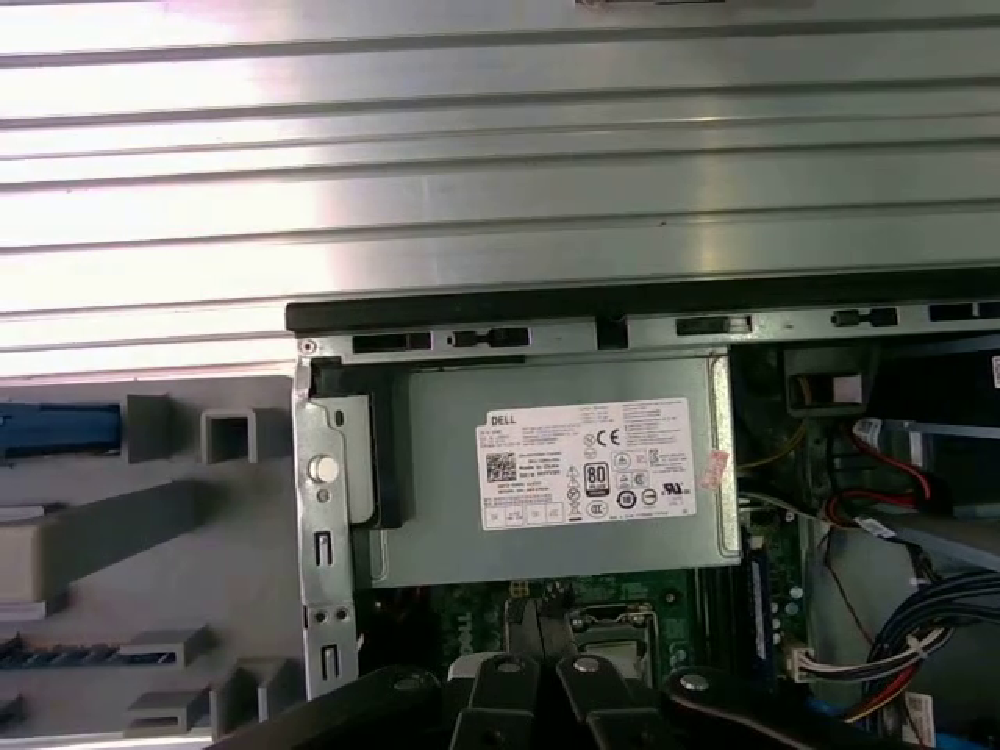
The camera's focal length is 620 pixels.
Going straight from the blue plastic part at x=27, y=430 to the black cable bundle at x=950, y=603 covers 44 cm.
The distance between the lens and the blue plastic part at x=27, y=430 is 26 cm.
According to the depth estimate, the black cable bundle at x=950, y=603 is 30 cm from the camera.
